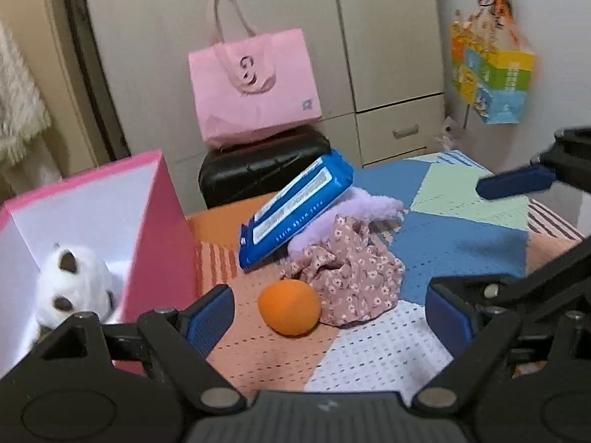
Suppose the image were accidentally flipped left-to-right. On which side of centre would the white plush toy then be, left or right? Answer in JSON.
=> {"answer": "right"}
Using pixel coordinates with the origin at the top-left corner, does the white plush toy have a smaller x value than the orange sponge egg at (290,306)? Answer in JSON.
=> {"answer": "yes"}
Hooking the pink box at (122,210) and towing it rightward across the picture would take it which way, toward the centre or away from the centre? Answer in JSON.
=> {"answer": "toward the centre"}
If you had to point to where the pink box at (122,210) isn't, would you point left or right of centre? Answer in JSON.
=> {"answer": "right"}
